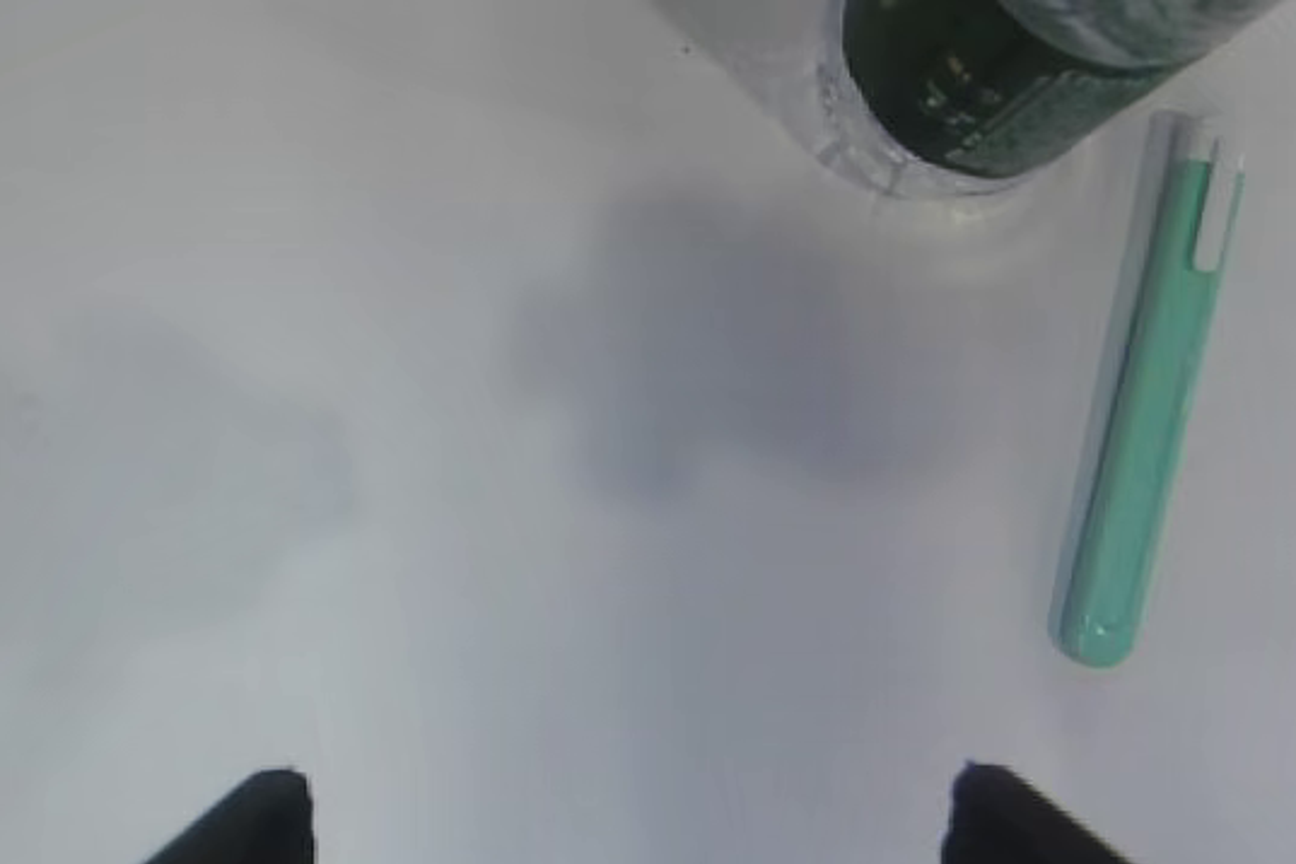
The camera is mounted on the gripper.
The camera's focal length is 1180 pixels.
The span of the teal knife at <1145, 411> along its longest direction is 124mm.
